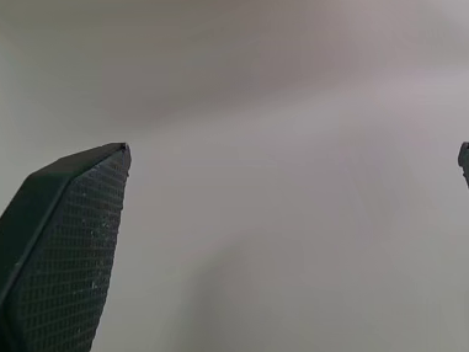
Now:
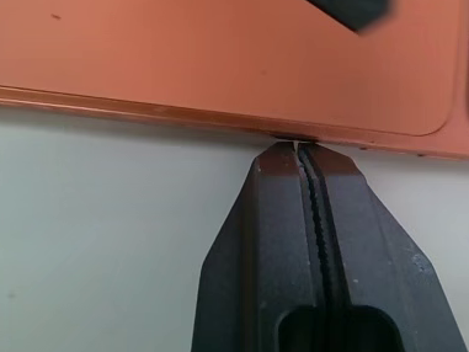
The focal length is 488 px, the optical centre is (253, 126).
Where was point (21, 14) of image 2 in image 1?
out of view
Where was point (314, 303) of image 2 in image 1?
on the gripper
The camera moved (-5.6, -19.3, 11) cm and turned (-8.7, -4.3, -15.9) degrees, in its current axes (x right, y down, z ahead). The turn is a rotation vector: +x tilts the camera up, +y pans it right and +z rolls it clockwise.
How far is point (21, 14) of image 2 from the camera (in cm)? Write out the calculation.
Match in image 1: out of view, so can't triangulate
Depth by eye ≈ 8.5 cm
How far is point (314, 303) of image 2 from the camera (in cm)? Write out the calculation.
Match in image 1: it moves with the camera, so can't triangulate
Depth by eye ≈ 5.7 cm
